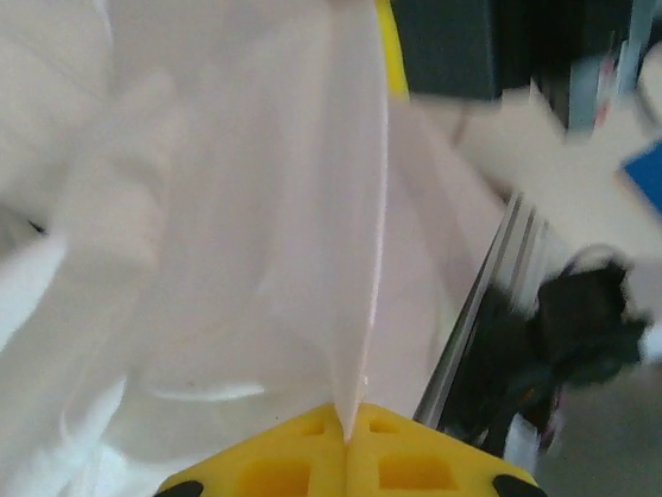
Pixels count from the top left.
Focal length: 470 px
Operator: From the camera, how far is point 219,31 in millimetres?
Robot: ~436 mm
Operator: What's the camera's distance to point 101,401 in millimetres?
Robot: ~229 mm
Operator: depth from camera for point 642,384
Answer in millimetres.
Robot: ~642 mm
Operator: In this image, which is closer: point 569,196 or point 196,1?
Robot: point 196,1
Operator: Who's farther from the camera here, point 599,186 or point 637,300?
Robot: point 599,186
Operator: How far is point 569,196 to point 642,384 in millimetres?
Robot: ~285 mm
